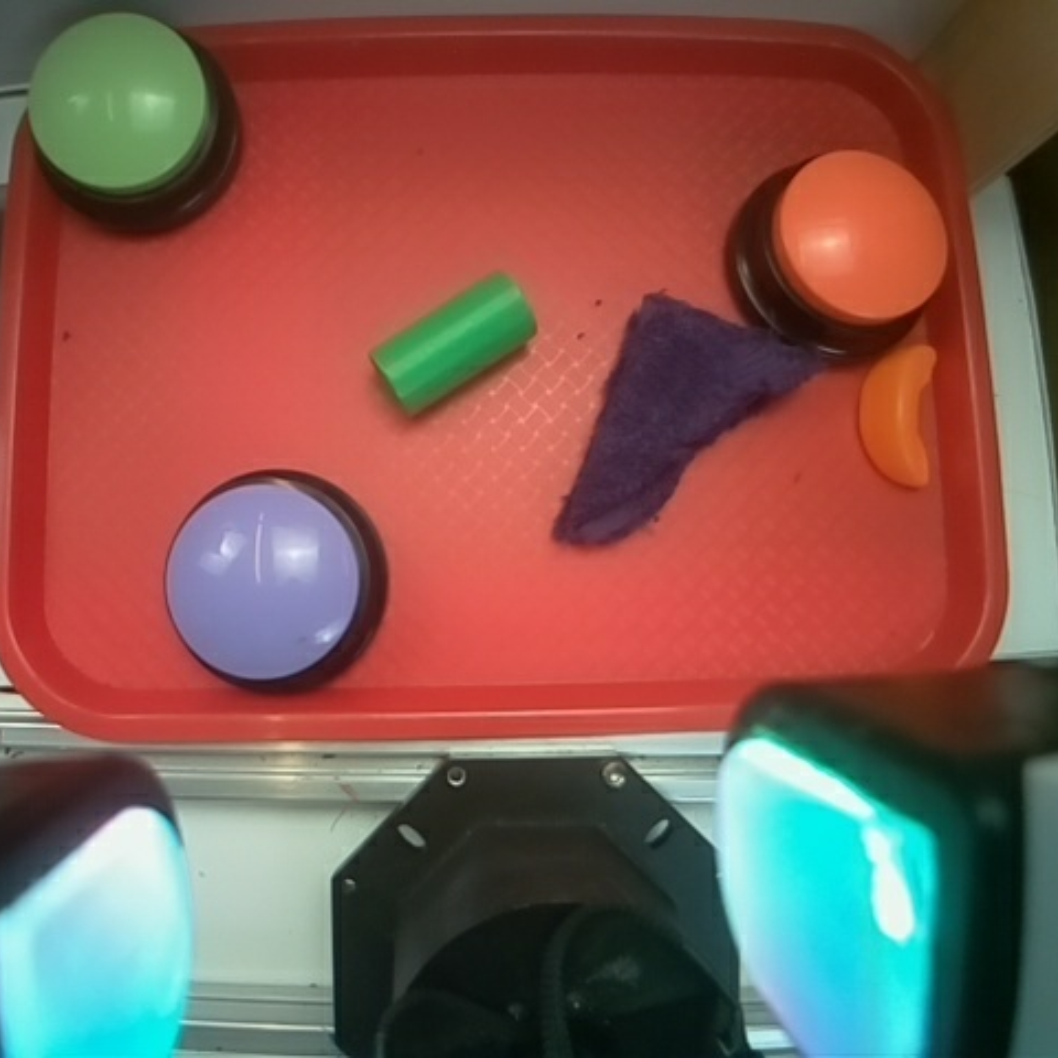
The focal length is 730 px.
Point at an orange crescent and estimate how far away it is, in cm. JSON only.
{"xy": [895, 413], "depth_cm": 32.1}
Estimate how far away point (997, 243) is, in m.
0.344
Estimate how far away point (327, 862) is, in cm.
31.1
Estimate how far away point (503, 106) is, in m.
0.335
